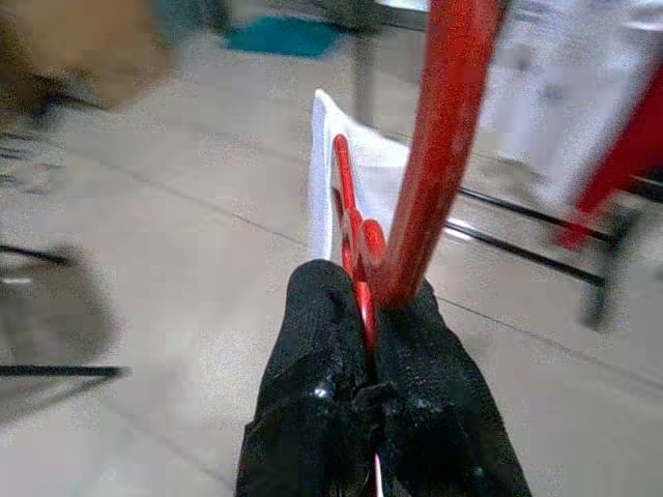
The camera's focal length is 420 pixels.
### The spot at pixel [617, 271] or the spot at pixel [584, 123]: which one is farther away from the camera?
The spot at pixel [617, 271].

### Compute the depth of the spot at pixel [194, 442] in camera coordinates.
82.0 centimeters.

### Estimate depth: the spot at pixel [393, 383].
6.1 centimeters.

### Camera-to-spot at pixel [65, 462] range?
82.0 centimeters.

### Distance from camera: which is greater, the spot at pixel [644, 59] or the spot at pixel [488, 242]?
The spot at pixel [488, 242].

